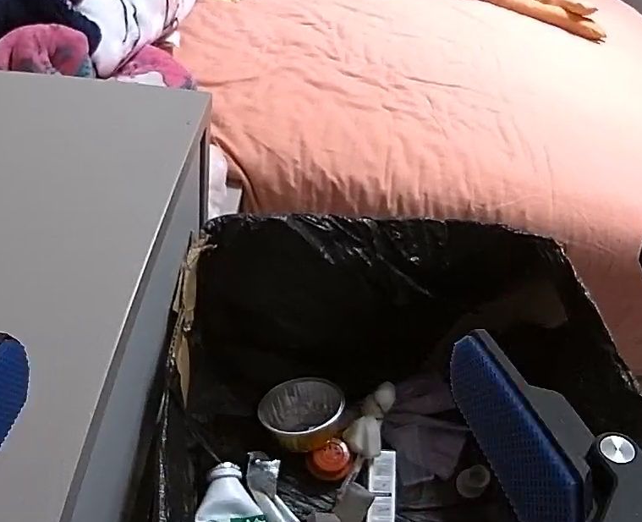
Point (518, 98) has a depth from the camera of 100 cm.
In this image, the depth of point (350, 362) is roughly 51 cm.
In the real scene, point (122, 185) and point (350, 362) are separated by 31 cm, point to point.
The depth of point (234, 18) is 102 cm.
Looking at point (227, 162) and point (122, 185), the camera sits closer to point (122, 185).
Straight-line distance, point (227, 162) to point (234, 18): 46 cm.
Point (419, 56) lies at roughly 104 cm from the camera.
The range from the camera to point (261, 70) is 89 cm.
